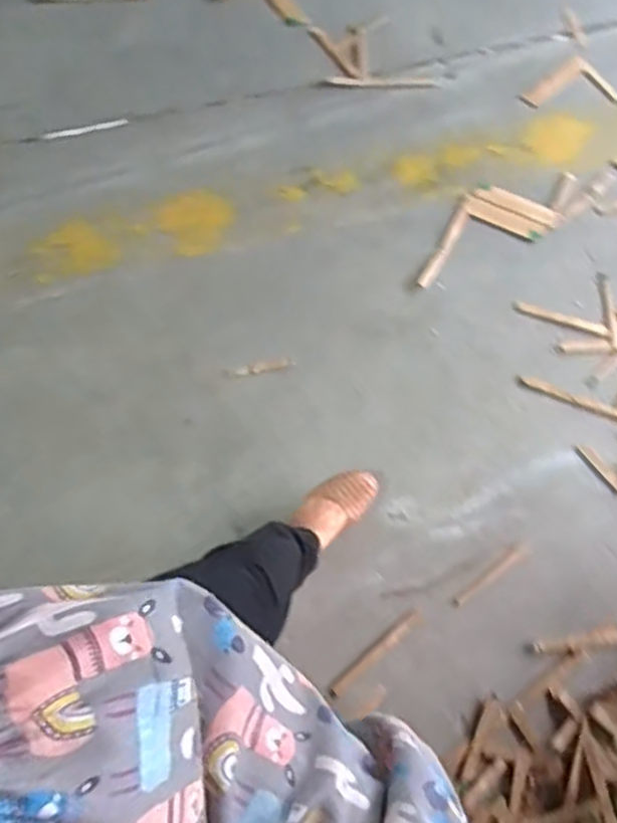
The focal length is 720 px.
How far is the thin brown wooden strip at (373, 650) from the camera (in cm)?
119.4
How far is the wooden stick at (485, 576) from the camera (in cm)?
123.4
